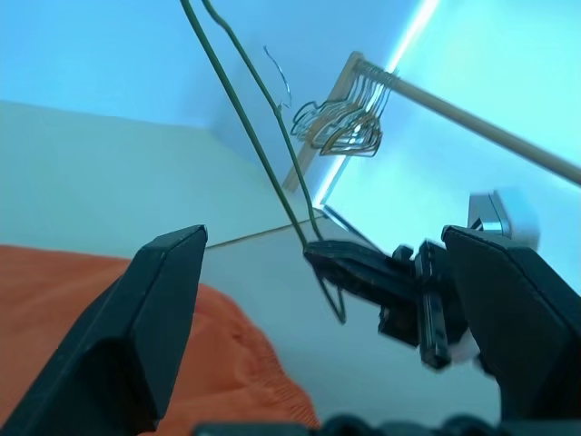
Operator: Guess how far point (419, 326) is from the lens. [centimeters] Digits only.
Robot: 20.5
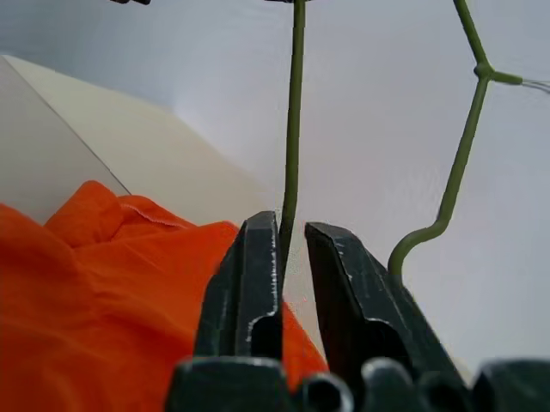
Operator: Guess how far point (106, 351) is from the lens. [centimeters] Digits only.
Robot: 17.8
